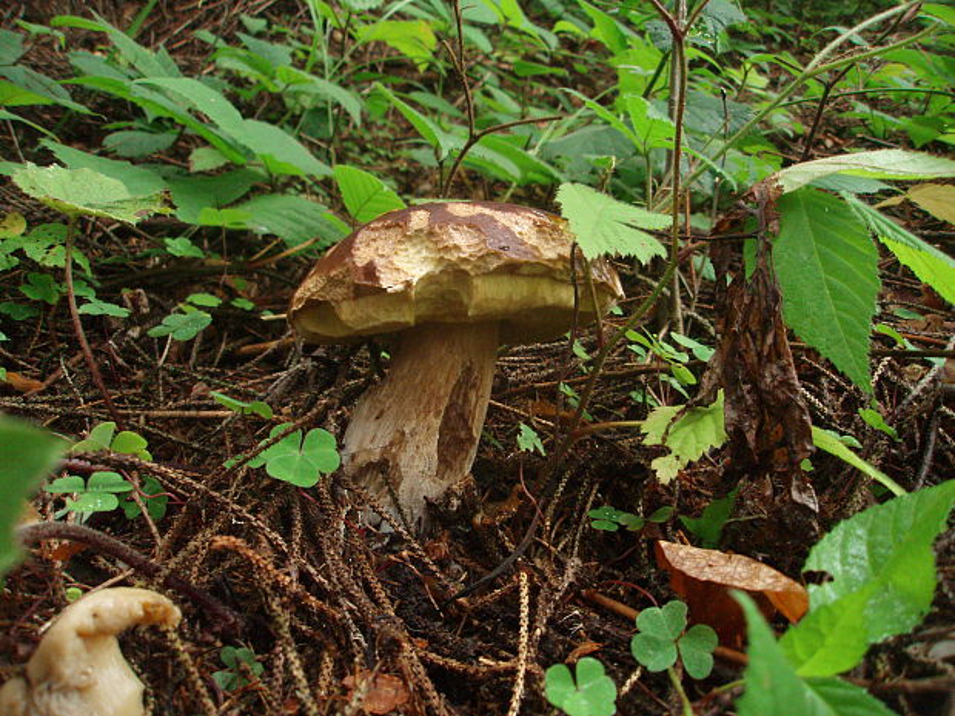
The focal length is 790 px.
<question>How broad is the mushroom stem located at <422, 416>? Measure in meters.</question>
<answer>0.049m.</answer>
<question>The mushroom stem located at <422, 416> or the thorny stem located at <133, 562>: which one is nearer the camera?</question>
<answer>The thorny stem.</answer>
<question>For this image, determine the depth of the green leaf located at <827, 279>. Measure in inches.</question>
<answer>9.2in.</answer>
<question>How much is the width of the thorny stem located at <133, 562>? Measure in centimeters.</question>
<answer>0.4cm.</answer>
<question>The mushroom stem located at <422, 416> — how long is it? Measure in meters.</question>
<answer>0.081m.</answer>
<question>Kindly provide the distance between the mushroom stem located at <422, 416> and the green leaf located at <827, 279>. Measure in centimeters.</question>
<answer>15.9cm.</answer>
